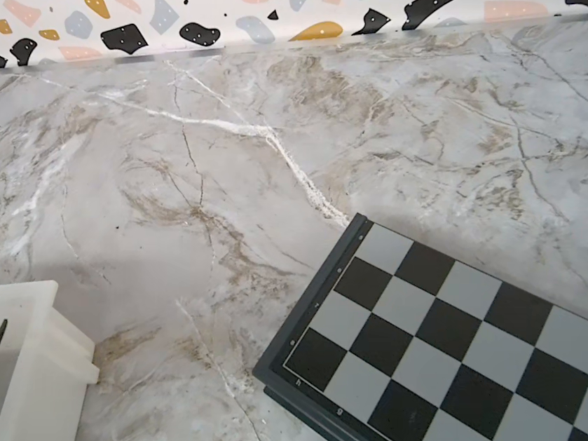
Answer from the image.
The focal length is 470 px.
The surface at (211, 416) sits 304 millimeters from the camera.
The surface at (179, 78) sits 505 millimeters from the camera.
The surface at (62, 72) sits 552 millimeters from the camera.
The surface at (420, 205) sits 367 millimeters from the camera.
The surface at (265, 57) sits 497 millimeters from the camera.
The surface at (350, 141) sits 414 millimeters from the camera.
